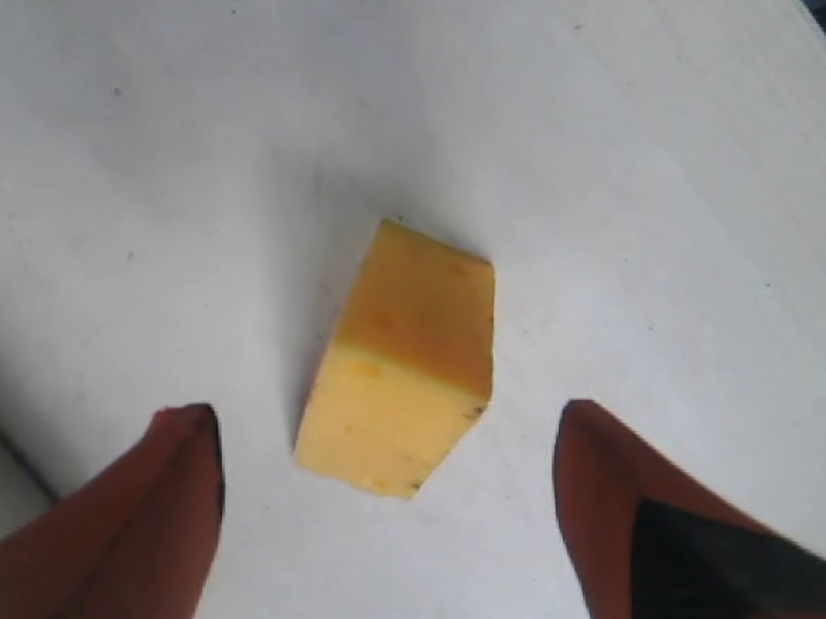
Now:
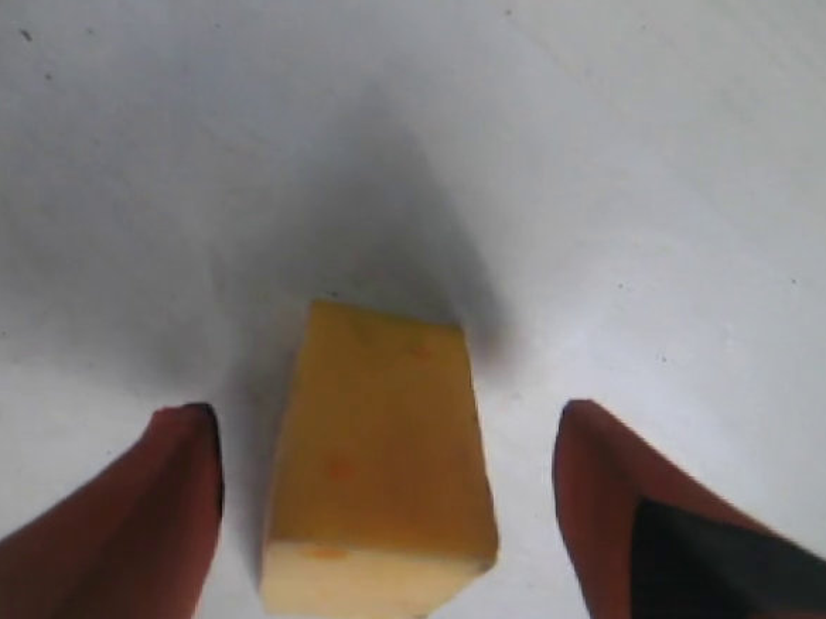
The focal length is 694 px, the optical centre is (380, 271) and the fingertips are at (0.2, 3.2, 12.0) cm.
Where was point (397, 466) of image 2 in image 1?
[428, 330]
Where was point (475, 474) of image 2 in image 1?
[484, 349]
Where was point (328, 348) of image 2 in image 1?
[390, 251]
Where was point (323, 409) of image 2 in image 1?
[380, 284]
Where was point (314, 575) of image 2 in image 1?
[351, 397]
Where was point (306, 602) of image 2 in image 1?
[334, 441]
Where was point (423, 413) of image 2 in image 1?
[453, 305]
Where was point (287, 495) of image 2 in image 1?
[346, 325]
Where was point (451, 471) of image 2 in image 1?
[467, 343]
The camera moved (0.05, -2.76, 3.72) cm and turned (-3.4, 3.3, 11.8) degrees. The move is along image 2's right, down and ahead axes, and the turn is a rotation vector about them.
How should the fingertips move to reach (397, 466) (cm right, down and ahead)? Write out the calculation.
Match in image 1: (428, 330)
Lens distortion: small
Corrected for the turn = (428, 330) rotated by (3.4, -3.3, -11.8) degrees = (395, 282)
Parallax in y = 282 - 466 = -184 px
Pixels from centre = 282 - 271 = 11 px
Depth = (focal length * move down - pixels from centre * move ahead) / parallax = (694 * (-2.76) - 11 * 3.72) / (-184) = (-1915.44 - 40.92) / (-184) = -1956.36 / (-184) = 10.6 cm
Right of the camera = (x - centre x) * depth / focal length = (397 - 380) * 10.6 / 694 = 0.3 cm
Down from the camera = (y - centre y) * depth / focal length = (466 - 271) * 10.6 / 694 = 3.0 cm
From the fingertips = (right, down, depth) - fingertips = (0.3, 3.0, 10.6) - (0.2, 3.2, 12.0) = (0.1, -0.2, -1.4) cm
Is that point where the fingertips would close? yes
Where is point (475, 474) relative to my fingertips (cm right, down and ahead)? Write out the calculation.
Match in image 1: (484, 349)
Lens distortion: small
Corrected for the turn = (484, 349) rotated by (3.4, -3.3, -11.8) degrees = (453, 289)
Parallax in y = 289 - 474 = -185 px
Pixels from centre = 289 - 271 = 18 px
Depth = (focal length * move down - pixels from centre * move ahead) / parallax = (694 * (-2.76) - 18 * 3.72) / (-185) = (-1915.44 - 66.96) / (-185) = -1982.4 / (-185) = 10.7 cm
Right of the camera = (x - centre x) * depth / focal length = (475 - 380) * 10.7 / 694 = 1.5 cm
Down from the camera = (y - centre y) * depth / focal length = (474 - 271) * 10.7 / 694 = 3.1 cm
From the fingertips = (right, down, depth) - fingertips = (1.5, 3.1, 10.7) - (0.2, 3.2, 12.0) = (1.3, -0.1, -1.3) cm
Is that point where the fingertips would close? yes
